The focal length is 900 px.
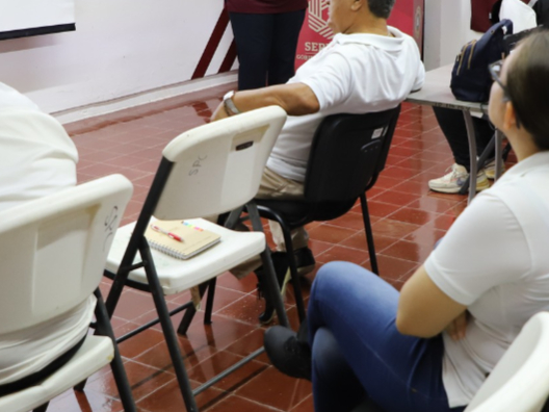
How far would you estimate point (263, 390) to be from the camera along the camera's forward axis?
2.83 m

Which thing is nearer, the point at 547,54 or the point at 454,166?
the point at 547,54

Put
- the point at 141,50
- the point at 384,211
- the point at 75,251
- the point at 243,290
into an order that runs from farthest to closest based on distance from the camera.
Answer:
the point at 141,50
the point at 384,211
the point at 243,290
the point at 75,251

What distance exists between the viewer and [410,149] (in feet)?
18.4

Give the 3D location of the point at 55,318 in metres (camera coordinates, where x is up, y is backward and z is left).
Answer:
(-0.24, -2.02, 0.46)

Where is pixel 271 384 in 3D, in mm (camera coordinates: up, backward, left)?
(-549, -2862, 3)

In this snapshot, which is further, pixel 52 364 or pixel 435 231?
pixel 435 231

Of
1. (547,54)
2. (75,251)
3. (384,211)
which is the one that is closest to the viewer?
(547,54)

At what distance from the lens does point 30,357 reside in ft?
6.56

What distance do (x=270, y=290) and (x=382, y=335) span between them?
1.06 m

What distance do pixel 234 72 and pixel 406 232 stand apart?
414cm

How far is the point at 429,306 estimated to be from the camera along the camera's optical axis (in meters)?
1.63

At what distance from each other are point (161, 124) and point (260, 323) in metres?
3.30

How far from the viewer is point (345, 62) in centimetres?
296

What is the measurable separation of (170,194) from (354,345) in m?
0.71

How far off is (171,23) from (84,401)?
190 inches

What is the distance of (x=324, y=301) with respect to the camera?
1999mm

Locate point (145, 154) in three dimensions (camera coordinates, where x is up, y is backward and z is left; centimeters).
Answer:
(32, -555, 77)

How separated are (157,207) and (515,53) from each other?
1.09 metres

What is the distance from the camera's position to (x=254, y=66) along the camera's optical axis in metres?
6.01

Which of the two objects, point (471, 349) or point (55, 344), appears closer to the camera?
point (471, 349)

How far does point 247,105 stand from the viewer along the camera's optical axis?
116 inches

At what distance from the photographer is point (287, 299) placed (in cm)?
346
